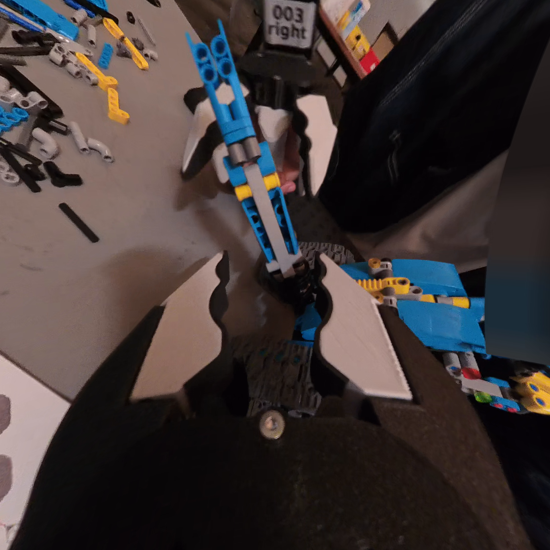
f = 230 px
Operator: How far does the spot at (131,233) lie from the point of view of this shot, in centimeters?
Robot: That's 18.1 centimeters.
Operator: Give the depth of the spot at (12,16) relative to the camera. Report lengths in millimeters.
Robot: Estimated at 182 millimeters.
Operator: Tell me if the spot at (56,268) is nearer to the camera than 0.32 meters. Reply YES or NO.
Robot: YES
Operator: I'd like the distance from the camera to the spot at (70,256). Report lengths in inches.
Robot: About 5.9 inches.
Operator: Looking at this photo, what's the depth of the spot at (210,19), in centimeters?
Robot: I'd say 216.0 centimeters.
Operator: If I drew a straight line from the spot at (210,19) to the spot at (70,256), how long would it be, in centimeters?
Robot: About 315.2 centimeters apart.
